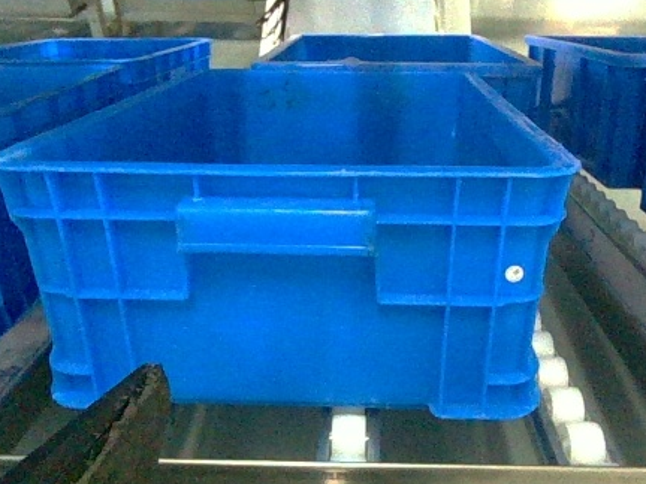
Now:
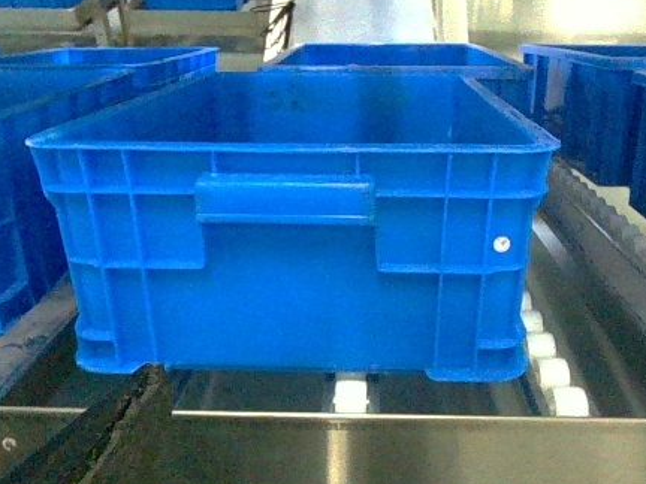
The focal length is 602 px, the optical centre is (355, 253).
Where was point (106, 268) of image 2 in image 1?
[80, 298]
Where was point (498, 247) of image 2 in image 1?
[510, 276]
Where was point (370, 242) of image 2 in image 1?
[369, 272]
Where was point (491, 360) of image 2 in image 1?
[500, 396]
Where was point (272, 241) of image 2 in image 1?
[262, 270]
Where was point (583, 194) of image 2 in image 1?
[592, 197]
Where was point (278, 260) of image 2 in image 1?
[269, 290]
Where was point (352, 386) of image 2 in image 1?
[349, 421]
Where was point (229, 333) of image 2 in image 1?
[216, 367]
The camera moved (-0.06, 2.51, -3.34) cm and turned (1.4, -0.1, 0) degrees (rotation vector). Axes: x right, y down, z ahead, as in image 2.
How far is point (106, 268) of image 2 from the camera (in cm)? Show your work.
In image 1: (80, 298)
Lens distortion: small
Corrected for the turn = (80, 298) rotated by (-1.4, 0.1, 0) degrees = (81, 313)
Parallax in y = 313 − 268 = 45 px
Pixels from centre = 313 − 253 = 60 px
Depth = (focal length × move down − pixels from centre × move ahead) ÷ parallax = (602 × 2.51 − 60 × (-3.34)) ÷ 45 = (1511.02 − (-200.4)) ÷ 45 = 1711.42 ÷ 45 = 38.0 cm
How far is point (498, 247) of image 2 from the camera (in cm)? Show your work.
In image 1: (510, 276)
Lens distortion: small
Corrected for the turn = (510, 276) rotated by (-1.4, 0.1, 0) degrees = (511, 291)
Parallax in y = 291 − 247 = 44 px
Pixels from centre = 291 − 253 = 38 px
Depth = (focal length × move down − pixels from centre × move ahead) ÷ parallax = (602 × 2.51 − 38 × (-3.34)) ÷ 44 = (1511.02 − (-126.92)) ÷ 44 = 1637.94 ÷ 44 = 37.2 cm
